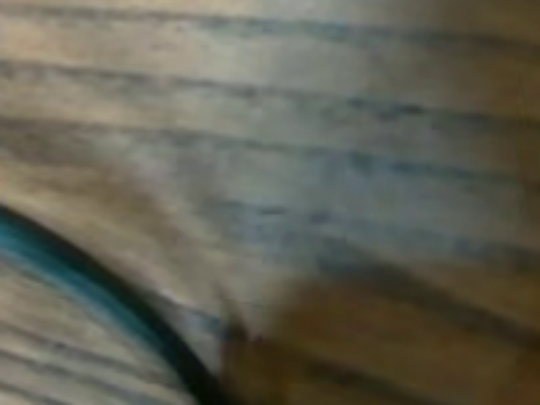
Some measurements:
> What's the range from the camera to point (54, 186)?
4.3 in, roughly.
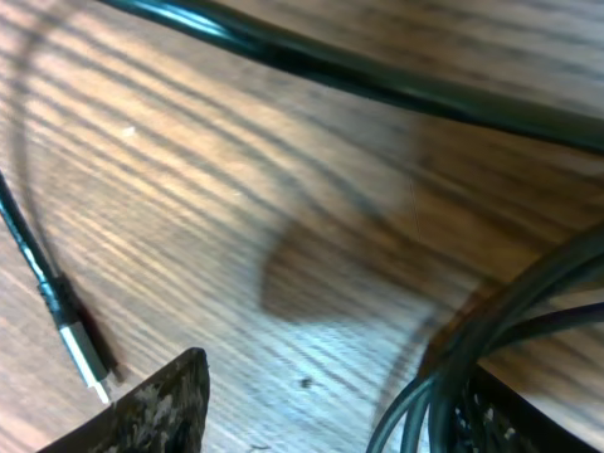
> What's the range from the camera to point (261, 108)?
3.7 in, roughly.
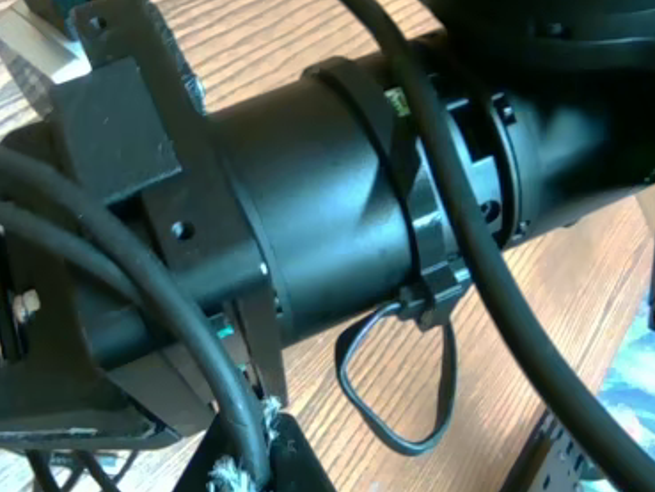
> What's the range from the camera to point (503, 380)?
22.5 in, roughly.
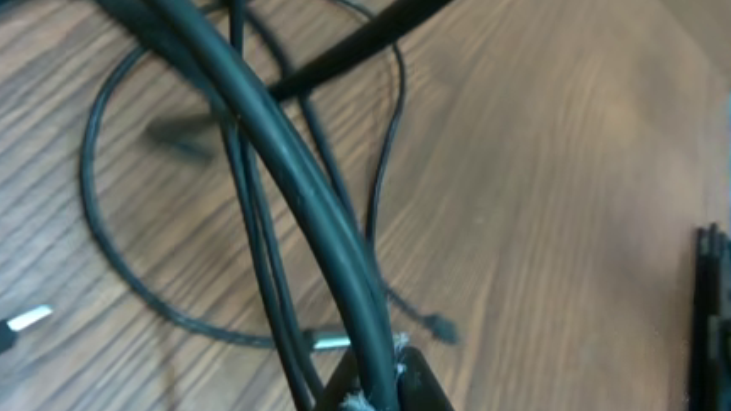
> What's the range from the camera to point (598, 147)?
19.7 in, roughly.
